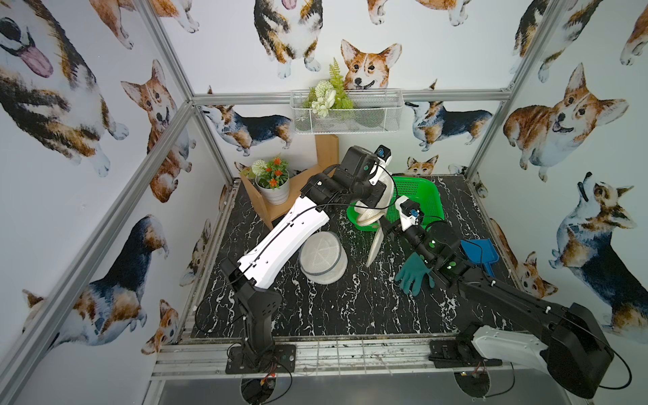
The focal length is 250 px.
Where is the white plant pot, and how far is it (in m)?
(275, 196), 0.989 m
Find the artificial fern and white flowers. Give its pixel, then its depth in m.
(325, 96), 0.809 m
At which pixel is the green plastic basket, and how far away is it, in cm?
(427, 195), 108.7 cm
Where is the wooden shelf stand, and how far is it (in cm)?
(327, 156), 106.2 cm
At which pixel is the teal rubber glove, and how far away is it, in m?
(411, 273), 0.909 m
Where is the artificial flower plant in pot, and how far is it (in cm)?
(271, 177), 94.2 cm
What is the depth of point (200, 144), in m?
1.03
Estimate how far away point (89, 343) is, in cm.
54.9
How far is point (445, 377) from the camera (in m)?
0.73
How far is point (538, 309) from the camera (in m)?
0.46
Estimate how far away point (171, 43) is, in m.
0.81
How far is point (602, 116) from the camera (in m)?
0.65
